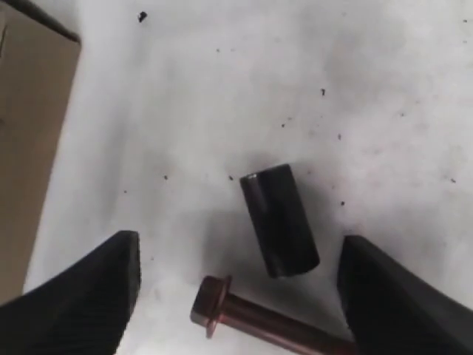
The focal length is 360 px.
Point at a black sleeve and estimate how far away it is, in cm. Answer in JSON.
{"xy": [279, 220], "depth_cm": 11.8}
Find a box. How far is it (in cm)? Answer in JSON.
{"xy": [29, 148], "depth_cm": 13.1}
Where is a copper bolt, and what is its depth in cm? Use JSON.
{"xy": [254, 319], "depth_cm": 12.2}
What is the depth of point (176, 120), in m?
0.140
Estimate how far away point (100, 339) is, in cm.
8.8
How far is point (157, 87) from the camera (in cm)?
14.1
